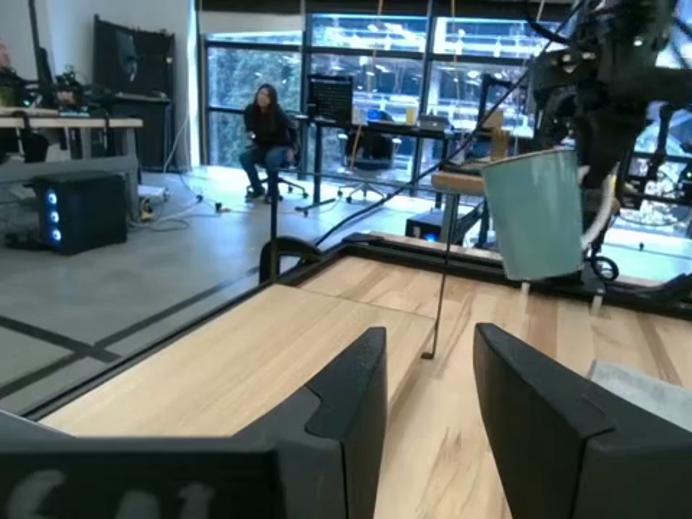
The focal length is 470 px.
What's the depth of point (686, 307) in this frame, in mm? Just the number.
639
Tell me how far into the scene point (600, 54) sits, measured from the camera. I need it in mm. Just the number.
420
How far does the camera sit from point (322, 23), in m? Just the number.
4.556
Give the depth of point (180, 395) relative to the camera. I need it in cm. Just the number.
36.2
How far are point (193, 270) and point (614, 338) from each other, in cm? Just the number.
264.0
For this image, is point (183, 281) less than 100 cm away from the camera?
nope
